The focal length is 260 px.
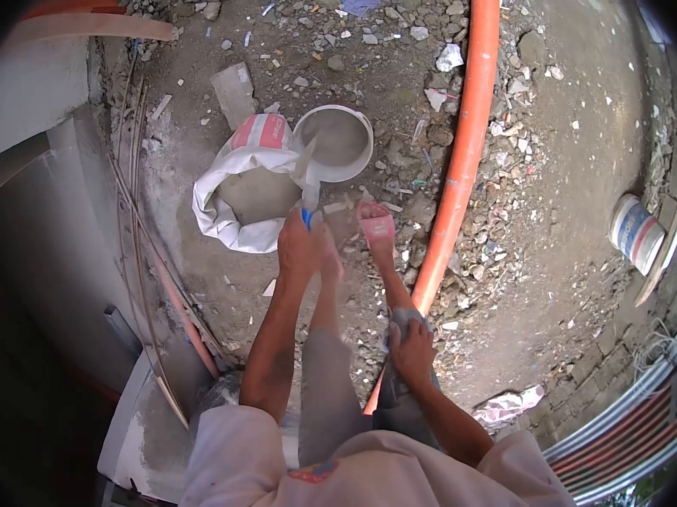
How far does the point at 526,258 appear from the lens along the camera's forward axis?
3.045ft

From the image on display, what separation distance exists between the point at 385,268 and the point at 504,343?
3.781ft

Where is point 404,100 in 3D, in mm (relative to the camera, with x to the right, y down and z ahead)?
(183, -425, 616)

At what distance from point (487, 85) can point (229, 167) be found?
0.660m

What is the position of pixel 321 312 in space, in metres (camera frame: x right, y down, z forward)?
(-0.048, 0.166, 0.714)

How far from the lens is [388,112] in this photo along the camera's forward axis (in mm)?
637

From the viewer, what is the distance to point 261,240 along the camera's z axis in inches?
25.46

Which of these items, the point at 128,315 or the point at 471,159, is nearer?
the point at 471,159

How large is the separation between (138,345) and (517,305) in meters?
1.877

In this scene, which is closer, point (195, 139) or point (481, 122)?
point (481, 122)

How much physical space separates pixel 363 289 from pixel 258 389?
0.726 meters

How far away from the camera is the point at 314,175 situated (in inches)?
21.06

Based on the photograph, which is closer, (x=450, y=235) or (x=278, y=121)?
(x=278, y=121)

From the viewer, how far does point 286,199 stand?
29.74 inches

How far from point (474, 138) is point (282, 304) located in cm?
62.6

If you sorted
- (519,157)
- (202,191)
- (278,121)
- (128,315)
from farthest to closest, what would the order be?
1. (128,315)
2. (519,157)
3. (278,121)
4. (202,191)

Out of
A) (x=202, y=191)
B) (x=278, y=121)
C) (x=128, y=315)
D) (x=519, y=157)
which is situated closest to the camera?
(x=202, y=191)

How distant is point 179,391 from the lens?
0.942 meters

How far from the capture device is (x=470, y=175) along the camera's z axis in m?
0.640

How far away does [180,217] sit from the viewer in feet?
2.581

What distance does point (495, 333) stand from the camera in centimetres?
124.3

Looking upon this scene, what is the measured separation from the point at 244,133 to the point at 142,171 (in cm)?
47.1

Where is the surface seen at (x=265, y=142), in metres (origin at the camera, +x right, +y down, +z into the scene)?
(-0.165, -0.254, 0.542)
